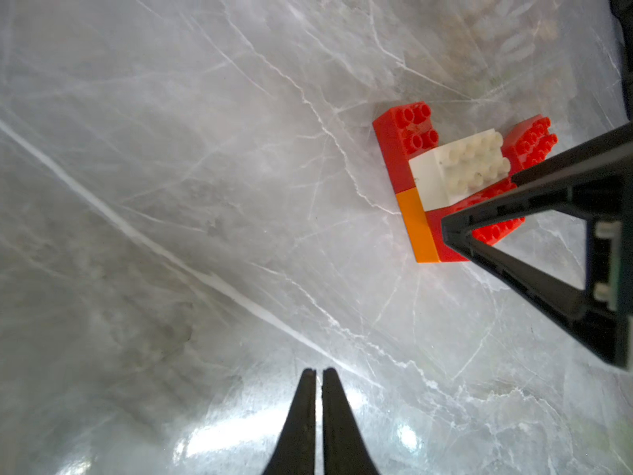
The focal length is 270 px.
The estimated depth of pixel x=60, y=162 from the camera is 4.2 in.
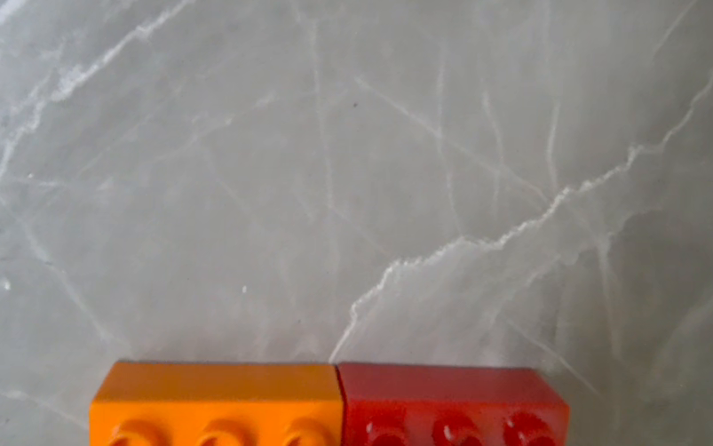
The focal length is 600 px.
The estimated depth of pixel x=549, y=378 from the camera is 5.8 in.
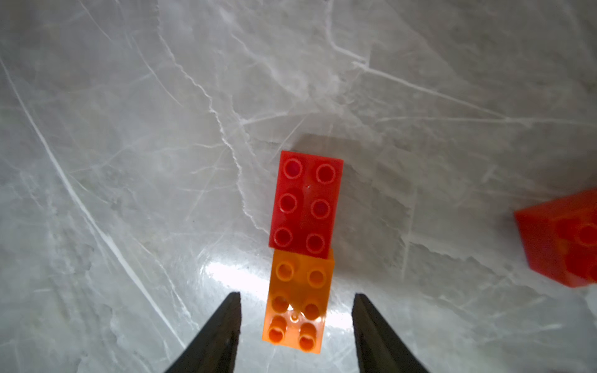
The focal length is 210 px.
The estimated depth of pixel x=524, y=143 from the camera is 4.4 in.
